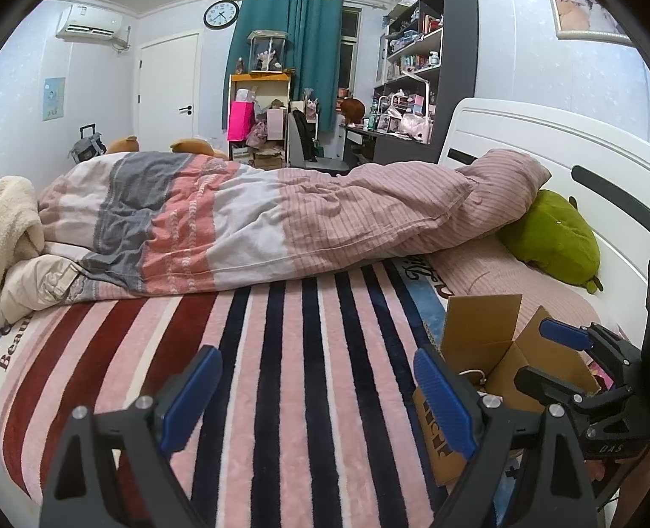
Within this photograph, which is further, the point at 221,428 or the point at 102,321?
the point at 102,321

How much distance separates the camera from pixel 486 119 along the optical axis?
919 mm

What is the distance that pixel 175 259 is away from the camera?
45.6cm

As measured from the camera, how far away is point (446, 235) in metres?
0.564

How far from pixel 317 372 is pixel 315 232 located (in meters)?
0.269

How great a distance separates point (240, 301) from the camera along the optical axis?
0.479 metres

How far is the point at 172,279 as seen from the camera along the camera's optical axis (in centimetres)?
45.8

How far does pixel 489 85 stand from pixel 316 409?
5.397 ft

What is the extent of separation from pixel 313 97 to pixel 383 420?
2752 mm

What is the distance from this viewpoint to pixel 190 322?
410 millimetres

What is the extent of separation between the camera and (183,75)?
203.6 cm

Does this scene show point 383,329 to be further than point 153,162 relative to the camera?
No

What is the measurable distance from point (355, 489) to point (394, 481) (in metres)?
0.048

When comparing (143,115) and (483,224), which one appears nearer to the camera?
(483,224)

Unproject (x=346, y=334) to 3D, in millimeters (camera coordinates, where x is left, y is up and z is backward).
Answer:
(-38, -121, -439)

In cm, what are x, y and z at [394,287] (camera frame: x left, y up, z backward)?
(-15.7, -5.2, -57.0)

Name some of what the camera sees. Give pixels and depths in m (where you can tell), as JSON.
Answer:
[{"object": "box", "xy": [485, 332], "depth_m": 0.286}, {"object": "striped blanket", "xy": [277, 370], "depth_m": 0.356}, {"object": "white headboard", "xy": [553, 149]}, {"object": "rumpled duvet", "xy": [277, 217], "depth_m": 0.522}, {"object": "cream throw", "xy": [4, 226]}, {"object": "green plush", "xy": [553, 238]}]

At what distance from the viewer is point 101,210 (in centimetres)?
44.4
